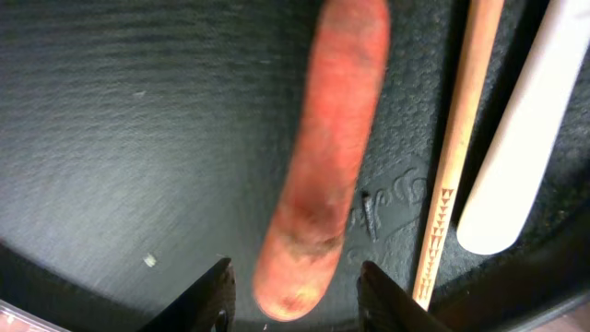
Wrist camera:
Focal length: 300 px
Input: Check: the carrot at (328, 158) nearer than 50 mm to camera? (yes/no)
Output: No
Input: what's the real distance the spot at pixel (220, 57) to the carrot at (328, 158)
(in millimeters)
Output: 50 mm
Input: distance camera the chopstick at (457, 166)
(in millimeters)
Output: 104 mm
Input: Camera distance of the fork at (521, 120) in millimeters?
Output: 93 mm
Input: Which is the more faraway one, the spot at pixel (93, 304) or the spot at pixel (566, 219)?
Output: The spot at pixel (93, 304)
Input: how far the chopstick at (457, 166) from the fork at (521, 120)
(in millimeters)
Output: 23 mm
